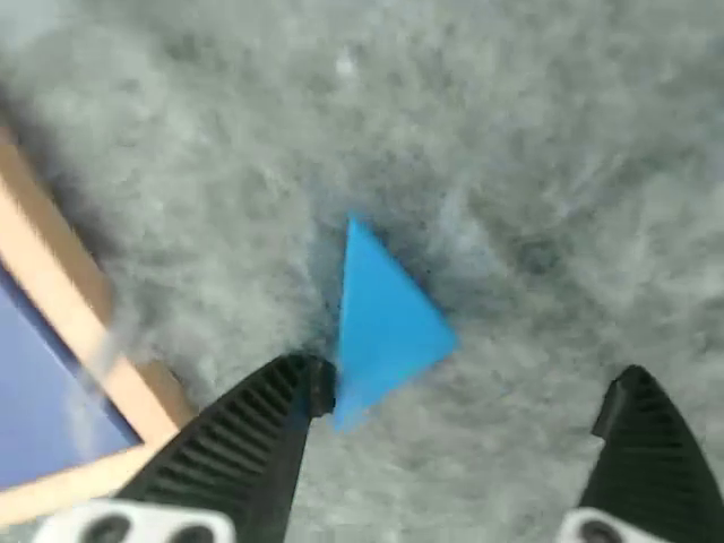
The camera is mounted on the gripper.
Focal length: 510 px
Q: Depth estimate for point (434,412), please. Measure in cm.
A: around 12.1 cm
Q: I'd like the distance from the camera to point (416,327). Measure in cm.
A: around 10.7 cm
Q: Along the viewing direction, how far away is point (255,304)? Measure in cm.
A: around 11.0 cm
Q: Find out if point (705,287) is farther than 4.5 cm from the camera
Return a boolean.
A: true
